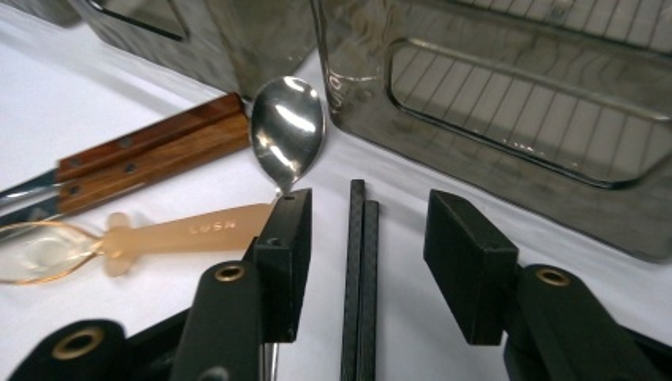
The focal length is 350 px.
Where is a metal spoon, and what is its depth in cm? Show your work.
Location: (287, 132)
Edge pixels: (251, 135), (324, 135)
Apparent size = 324 - 251 = 73 px
Actual size ≈ 3.5 cm
Distance from the camera = focal length * actual size / apparent size = 350 * 3.5 / 73 = 16.8 cm
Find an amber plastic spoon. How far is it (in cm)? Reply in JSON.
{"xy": [170, 234], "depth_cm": 14.0}
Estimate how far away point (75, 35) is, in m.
0.244
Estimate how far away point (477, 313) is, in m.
0.068
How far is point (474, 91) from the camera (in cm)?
10.8
